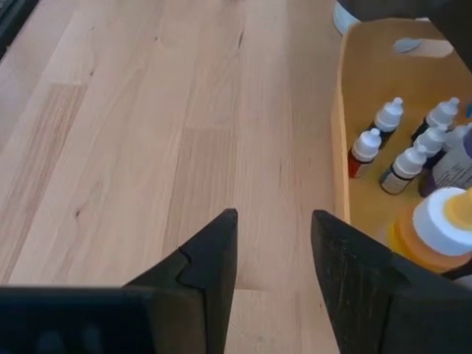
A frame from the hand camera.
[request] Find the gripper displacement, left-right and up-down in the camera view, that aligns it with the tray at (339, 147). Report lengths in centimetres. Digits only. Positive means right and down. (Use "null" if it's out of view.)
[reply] [4.9, -0.1]
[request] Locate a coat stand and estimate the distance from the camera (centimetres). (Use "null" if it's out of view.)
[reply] null
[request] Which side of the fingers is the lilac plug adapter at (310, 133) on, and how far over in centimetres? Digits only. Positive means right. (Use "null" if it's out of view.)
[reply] null
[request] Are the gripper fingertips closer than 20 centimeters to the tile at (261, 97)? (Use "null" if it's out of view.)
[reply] null
